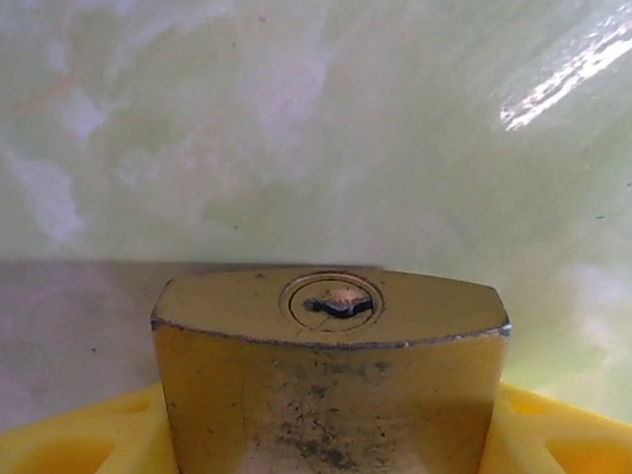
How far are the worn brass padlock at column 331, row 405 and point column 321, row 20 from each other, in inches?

~1.9 inches

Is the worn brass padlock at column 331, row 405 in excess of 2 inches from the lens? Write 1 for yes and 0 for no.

1

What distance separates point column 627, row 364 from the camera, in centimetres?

8.8 centimetres from the camera.

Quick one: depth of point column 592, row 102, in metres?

0.066 metres from the camera.

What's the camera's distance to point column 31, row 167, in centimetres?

Point column 31, row 167 sits about 7.3 centimetres away.

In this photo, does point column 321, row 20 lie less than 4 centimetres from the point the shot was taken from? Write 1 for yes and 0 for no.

0

